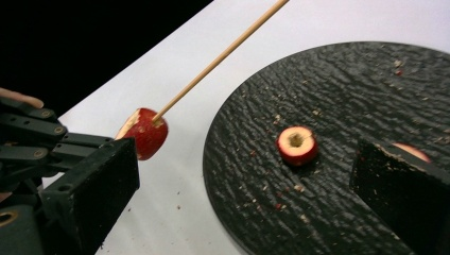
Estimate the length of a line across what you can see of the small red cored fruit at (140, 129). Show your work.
True size ≈ 2.5 cm
Endpoints: (128, 119), (159, 146)
Size in the image = √((159 - 128)² + (146 - 119)²) = 41 px
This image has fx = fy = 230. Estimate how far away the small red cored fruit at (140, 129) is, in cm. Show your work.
Distance from the camera = focal length · true size / size in the image = 230 · 2.5 / 41 = 14.0 cm
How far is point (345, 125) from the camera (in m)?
0.180
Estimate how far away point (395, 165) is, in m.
0.071
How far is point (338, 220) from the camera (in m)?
0.140
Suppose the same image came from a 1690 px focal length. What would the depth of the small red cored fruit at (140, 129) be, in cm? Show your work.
Distance from the camera = focal length · true size / size in the image = 1690 · 2.5 / 41 = 103.0 cm
